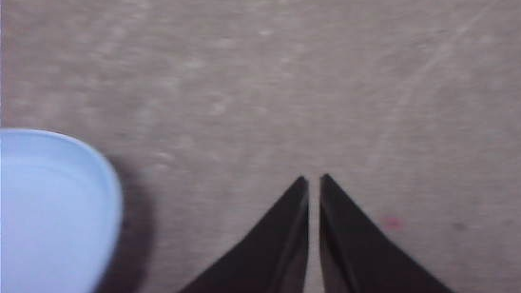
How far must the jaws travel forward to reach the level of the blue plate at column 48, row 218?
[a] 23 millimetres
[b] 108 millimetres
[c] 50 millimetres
[b] 108 millimetres
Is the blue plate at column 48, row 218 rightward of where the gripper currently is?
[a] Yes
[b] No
[b] No
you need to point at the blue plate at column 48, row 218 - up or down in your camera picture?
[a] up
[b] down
[b] down
